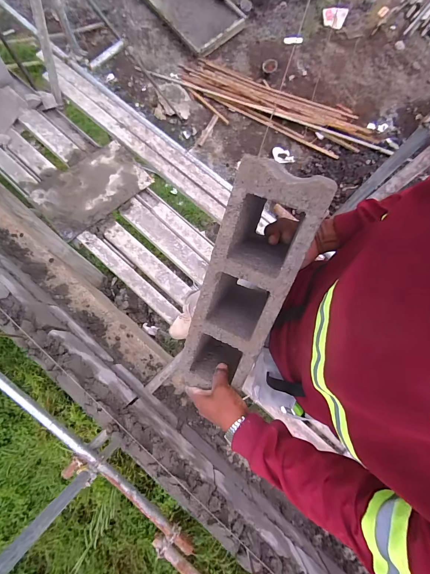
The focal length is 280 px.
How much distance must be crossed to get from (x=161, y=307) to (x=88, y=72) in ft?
5.50

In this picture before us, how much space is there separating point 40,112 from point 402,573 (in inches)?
94.70

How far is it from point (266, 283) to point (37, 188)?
172.1 cm

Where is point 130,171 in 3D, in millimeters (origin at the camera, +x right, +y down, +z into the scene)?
(-508, -671, 1691)

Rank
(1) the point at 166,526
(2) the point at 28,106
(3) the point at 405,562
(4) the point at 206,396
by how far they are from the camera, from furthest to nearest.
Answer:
(2) the point at 28,106, (1) the point at 166,526, (4) the point at 206,396, (3) the point at 405,562

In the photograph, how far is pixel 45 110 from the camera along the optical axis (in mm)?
1796

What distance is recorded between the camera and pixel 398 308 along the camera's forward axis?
265 millimetres

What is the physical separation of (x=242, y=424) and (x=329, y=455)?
0.424 feet

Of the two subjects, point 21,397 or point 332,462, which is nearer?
point 332,462

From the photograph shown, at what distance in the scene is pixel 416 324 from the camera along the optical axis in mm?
244

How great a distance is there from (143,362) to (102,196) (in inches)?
38.00

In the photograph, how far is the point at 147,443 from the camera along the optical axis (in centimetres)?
94.4

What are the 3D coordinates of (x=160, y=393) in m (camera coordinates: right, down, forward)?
(-0.300, 0.581, 1.469)

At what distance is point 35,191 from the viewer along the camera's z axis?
1602mm

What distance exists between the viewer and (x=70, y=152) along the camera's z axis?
1703mm

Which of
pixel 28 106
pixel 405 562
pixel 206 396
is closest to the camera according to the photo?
pixel 405 562

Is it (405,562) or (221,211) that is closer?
(405,562)

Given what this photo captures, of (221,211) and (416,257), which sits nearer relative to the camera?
(416,257)

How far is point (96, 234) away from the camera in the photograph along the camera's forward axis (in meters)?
1.55

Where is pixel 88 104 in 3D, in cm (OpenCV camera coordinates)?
(-81.6, -114.7, 183.4)

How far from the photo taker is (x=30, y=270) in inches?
64.09

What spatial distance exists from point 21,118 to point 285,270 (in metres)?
2.17

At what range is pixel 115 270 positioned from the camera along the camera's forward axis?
1.50 metres
